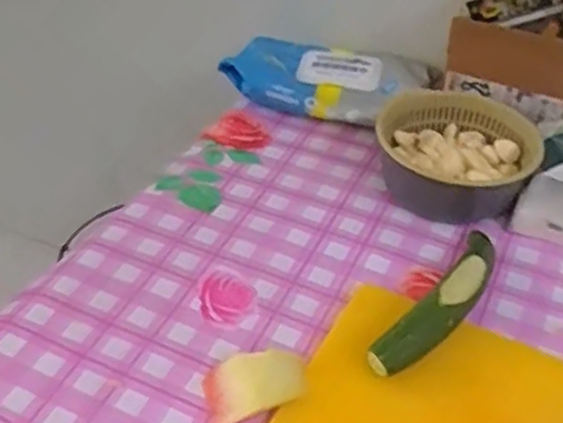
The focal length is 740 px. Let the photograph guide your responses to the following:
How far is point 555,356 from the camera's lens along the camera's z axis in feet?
2.01

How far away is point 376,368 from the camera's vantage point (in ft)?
1.87

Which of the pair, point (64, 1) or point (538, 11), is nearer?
point (538, 11)

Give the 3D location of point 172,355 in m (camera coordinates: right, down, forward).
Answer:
(-0.089, 0.117, 0.602)

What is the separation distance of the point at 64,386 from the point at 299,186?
32.3 centimetres

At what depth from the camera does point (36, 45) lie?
1.43m

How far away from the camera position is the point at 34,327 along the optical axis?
616 millimetres

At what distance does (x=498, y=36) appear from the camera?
0.77 metres

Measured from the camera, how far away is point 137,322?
62.9 cm

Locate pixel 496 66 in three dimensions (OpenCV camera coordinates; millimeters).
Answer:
(224, -151, 786)

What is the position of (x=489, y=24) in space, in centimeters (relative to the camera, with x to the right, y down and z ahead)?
(21.1, -19.0, 76.7)

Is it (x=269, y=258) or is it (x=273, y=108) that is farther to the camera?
(x=273, y=108)

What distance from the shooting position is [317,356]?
1.937 feet

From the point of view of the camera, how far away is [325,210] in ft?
2.48

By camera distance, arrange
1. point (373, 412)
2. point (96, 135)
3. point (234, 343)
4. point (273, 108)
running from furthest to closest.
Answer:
1. point (96, 135)
2. point (273, 108)
3. point (234, 343)
4. point (373, 412)

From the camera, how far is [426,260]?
2.302 ft

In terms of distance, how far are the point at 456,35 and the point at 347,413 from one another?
42.9 cm

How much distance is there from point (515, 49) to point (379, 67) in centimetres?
16.8

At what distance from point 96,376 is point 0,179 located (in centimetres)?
103.4

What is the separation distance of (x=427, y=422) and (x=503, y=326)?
136mm

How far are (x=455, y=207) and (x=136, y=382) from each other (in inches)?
13.80

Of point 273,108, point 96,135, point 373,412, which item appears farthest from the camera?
point 96,135

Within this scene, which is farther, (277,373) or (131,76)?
(131,76)
